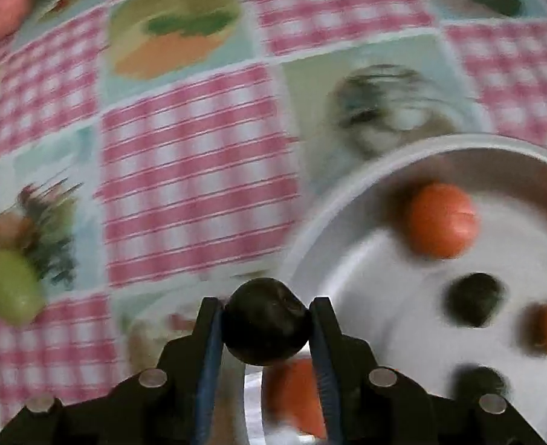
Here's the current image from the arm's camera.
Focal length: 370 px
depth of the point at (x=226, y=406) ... 17.7 cm.
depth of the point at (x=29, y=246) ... 21.8 cm.
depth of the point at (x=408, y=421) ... 6.5 cm.
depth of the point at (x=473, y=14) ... 21.2 cm.
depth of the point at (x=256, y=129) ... 21.2 cm.
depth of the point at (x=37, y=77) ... 25.5 cm.
